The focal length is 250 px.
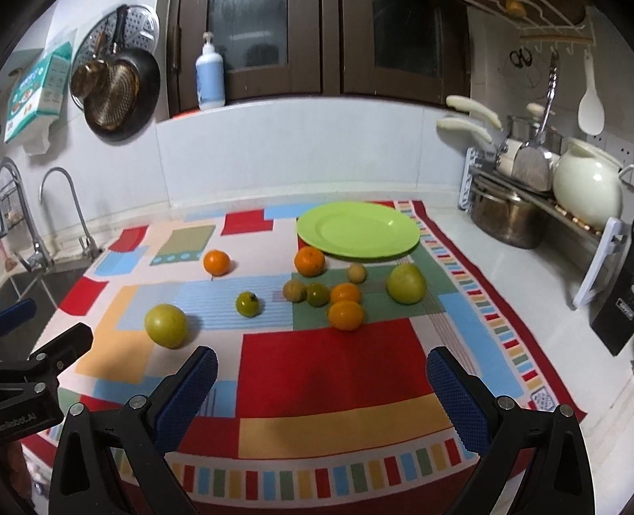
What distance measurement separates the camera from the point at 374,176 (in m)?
0.548

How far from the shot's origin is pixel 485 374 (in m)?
0.198

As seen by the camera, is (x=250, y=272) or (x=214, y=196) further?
(x=214, y=196)

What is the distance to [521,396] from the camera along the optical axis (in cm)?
16.6

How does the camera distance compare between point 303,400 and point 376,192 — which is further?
point 376,192

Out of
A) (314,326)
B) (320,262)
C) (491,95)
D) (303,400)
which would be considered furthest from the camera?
(491,95)

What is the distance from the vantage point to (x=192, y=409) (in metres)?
0.075

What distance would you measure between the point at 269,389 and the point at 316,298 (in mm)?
118

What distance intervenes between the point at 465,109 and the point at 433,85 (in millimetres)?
148

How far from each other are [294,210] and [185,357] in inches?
14.88

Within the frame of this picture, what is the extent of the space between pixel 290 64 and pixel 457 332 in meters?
0.598

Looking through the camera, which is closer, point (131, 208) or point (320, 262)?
point (320, 262)

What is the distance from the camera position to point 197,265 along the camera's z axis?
0.385 meters

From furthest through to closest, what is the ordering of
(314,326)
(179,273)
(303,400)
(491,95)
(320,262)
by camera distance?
(491,95)
(179,273)
(320,262)
(314,326)
(303,400)

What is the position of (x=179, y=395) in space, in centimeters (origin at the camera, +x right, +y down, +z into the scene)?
(-4.8, 4.6, 6.9)

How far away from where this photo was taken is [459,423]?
65 millimetres

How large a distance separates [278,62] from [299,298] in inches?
20.47

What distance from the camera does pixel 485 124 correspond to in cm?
47.9

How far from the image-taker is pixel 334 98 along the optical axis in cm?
46.6

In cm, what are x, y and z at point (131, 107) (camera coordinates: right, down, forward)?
(-38.0, -31.6, 35.1)

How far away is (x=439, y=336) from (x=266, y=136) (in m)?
0.473

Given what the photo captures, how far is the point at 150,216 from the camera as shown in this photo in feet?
1.682

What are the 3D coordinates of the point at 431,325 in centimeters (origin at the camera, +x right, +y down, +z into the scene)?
(13.2, 7.7, 26.4)
